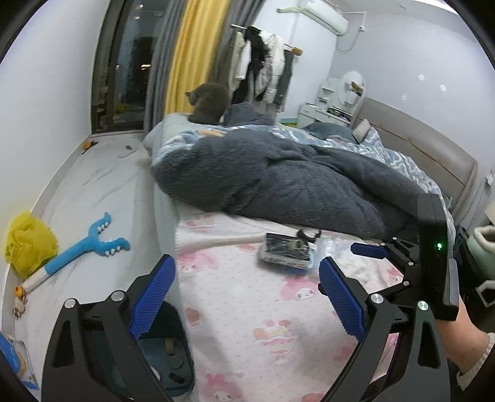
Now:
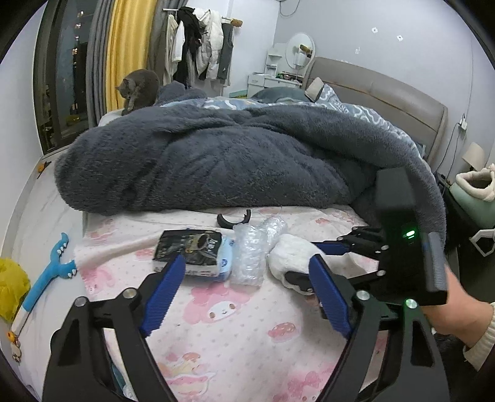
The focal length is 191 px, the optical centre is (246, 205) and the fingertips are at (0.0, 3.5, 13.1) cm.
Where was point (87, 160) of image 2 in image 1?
[211, 163]
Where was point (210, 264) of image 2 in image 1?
[305, 260]
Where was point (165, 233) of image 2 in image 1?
[269, 235]
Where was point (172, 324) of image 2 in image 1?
[271, 299]
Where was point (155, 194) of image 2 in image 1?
[253, 204]
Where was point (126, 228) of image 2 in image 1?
[227, 224]
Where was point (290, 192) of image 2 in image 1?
[347, 223]
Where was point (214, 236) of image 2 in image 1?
[305, 243]
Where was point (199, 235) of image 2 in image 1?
[295, 240]
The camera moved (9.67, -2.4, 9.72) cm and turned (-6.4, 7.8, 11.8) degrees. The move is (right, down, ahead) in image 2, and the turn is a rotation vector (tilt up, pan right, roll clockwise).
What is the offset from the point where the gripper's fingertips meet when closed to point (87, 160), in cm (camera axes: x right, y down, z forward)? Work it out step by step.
Match in image 1: (211, 163)
Lens distortion: too large to triangulate
Depth by eye: about 18.0 cm
Right of the camera: about -20.8 cm
Down from the camera: about -5.9 cm
From the fingertips = (right, down, depth) - fingertips = (-20.8, -5.9, 18.0) - (0.0, 3.5, 13.1) = (-20.8, -9.4, 4.9) cm
If I closed now, would that point be between the fingertips? no
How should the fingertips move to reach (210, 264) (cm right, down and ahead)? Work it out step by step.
Match in image 1: (305, 260)
Lens distortion: too large to triangulate
Depth by eye: about 17.9 cm
Right of the camera: about -3.6 cm
Down from the camera: about 5.8 cm
From the fingertips = (right, down, depth) - fingertips = (-3.6, 5.8, 17.9) - (0.0, 3.5, 13.1) = (-3.6, 2.3, 4.8) cm
If I closed now, would that point be between the fingertips? no
